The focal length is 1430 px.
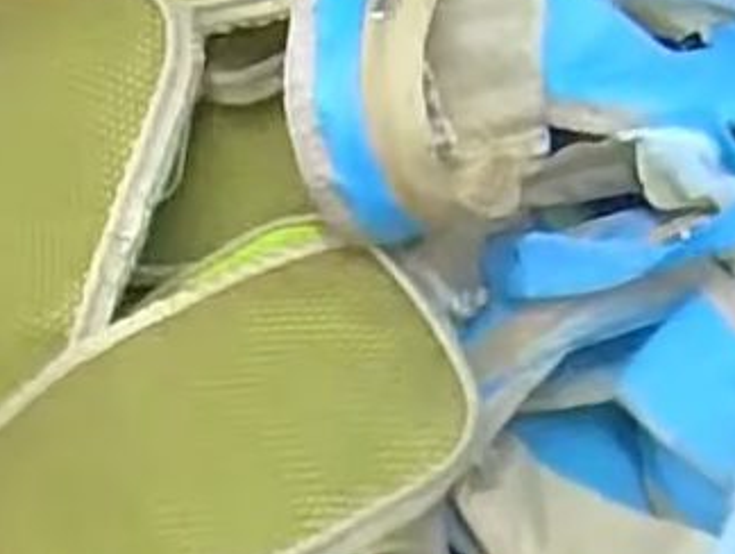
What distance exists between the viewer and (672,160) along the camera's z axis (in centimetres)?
48.7

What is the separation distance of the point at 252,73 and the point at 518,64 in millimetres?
105

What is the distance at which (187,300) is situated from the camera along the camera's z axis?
1.611ft

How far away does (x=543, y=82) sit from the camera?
1.680 ft

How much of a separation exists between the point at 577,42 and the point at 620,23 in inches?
0.90

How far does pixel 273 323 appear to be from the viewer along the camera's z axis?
0.486 meters

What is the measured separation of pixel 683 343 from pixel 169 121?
0.190 meters

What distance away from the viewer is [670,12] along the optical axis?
548 millimetres

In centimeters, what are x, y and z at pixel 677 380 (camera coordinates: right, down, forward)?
(10.3, 3.4, 47.8)

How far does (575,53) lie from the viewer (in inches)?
20.08

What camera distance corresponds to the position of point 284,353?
1.583 feet

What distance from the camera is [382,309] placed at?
19.32 inches

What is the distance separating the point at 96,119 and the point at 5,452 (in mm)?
119

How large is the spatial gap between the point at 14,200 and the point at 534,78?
0.193 metres

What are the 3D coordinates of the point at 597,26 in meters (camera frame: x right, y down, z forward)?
(0.085, -0.092, 0.519)

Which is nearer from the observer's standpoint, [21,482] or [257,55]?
[21,482]

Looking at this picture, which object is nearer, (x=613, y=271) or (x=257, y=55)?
(x=613, y=271)

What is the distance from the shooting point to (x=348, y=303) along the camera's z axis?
19.28 inches

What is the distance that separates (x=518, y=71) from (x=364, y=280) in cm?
9.9

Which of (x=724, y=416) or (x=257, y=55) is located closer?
(x=724, y=416)

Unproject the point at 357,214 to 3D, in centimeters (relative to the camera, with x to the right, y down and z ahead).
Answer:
(-0.3, -2.1, 48.7)
